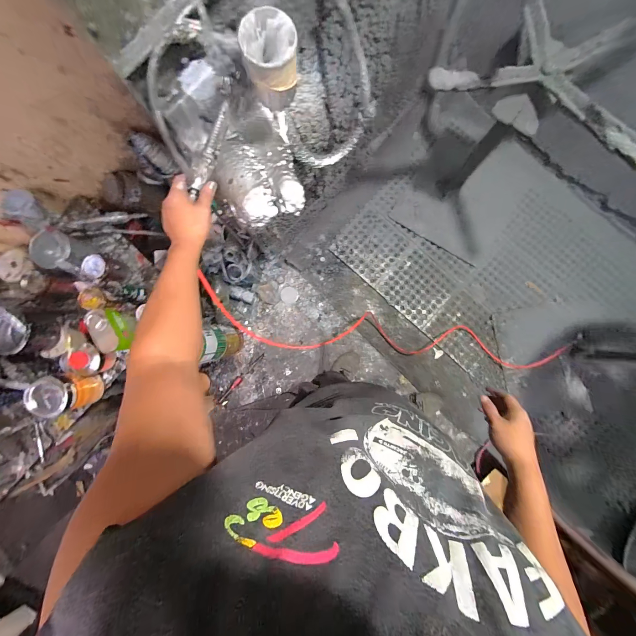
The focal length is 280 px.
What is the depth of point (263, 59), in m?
0.40
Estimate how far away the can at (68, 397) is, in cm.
82.7
